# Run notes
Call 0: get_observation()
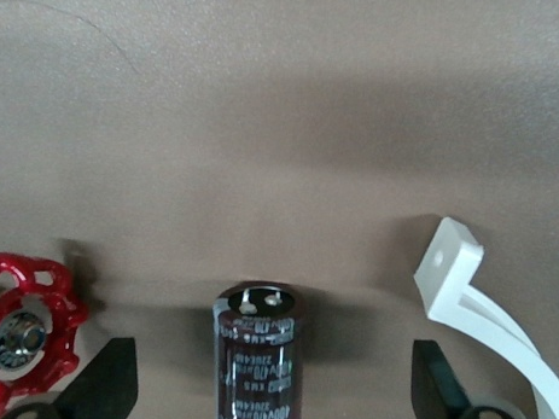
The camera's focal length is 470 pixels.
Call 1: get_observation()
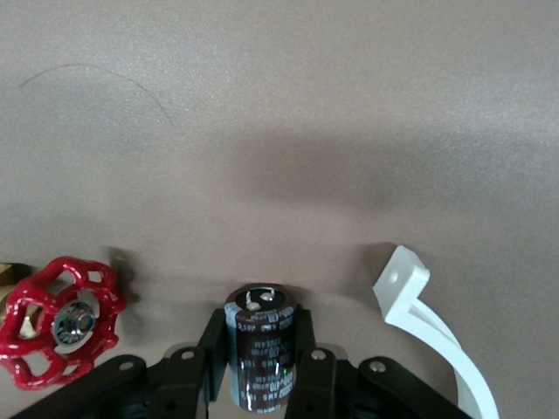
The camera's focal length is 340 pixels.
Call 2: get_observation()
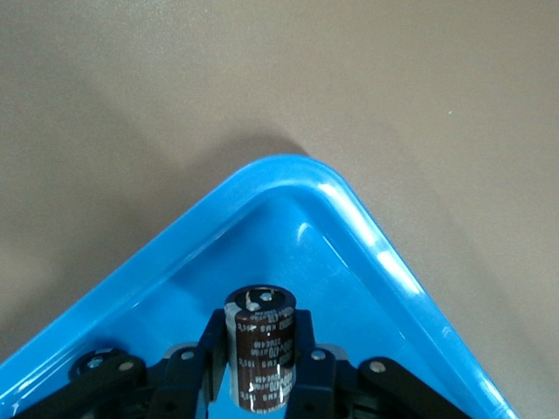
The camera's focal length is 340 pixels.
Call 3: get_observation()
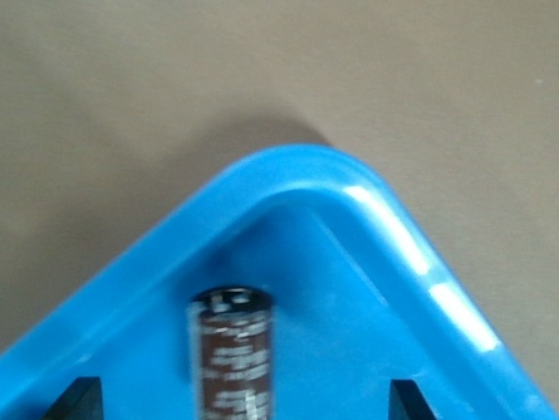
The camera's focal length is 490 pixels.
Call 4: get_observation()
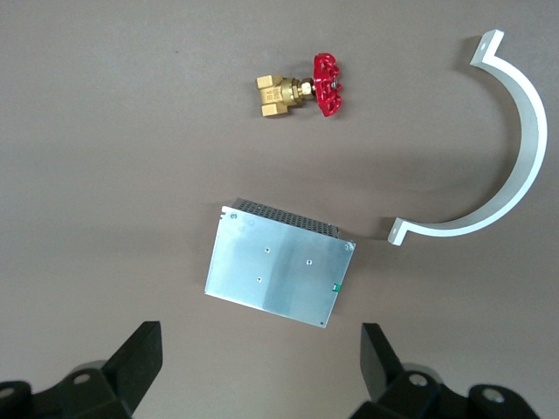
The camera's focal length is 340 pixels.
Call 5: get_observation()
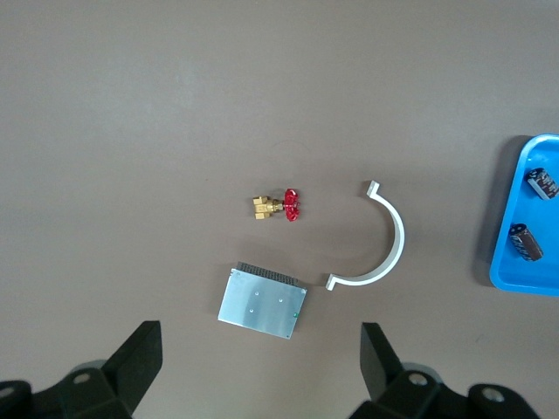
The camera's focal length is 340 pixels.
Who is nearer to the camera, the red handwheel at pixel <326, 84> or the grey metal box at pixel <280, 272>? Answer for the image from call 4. the red handwheel
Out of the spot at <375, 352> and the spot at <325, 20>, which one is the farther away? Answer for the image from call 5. the spot at <325, 20>
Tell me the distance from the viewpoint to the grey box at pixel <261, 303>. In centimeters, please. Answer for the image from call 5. around 56.9 centimeters
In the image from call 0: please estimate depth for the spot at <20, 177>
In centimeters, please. around 16.4 centimeters
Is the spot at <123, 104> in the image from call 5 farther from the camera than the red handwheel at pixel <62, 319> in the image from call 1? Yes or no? yes
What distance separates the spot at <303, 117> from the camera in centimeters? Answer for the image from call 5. around 54.4 centimeters
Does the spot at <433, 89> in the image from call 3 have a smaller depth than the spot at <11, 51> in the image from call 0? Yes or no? no
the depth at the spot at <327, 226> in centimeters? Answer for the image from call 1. around 15.1 centimeters
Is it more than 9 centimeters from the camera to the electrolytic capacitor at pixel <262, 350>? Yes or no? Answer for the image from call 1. yes
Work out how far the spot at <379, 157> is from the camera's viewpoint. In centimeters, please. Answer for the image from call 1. around 14.3 centimeters
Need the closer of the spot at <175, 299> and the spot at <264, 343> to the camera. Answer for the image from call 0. the spot at <264, 343>
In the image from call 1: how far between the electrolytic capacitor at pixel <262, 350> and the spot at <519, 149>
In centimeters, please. around 13.5 centimeters
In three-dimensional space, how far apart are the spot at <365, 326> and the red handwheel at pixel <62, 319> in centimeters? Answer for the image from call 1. around 12.9 centimeters
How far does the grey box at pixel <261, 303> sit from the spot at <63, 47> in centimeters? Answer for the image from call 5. around 51.2 centimeters
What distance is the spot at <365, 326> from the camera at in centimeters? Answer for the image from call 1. around 16.2 centimeters
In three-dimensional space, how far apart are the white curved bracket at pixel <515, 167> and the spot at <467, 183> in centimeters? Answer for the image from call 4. around 4.3 centimeters
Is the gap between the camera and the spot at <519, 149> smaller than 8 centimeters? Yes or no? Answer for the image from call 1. no
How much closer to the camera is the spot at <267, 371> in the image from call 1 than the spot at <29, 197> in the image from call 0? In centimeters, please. 2.7 centimeters
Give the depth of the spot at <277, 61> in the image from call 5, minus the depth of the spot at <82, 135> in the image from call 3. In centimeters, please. 35.7 centimeters
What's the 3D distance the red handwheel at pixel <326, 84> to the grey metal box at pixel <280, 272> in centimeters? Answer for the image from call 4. around 17.5 centimeters
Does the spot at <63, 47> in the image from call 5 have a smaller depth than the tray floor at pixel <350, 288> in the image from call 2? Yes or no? no
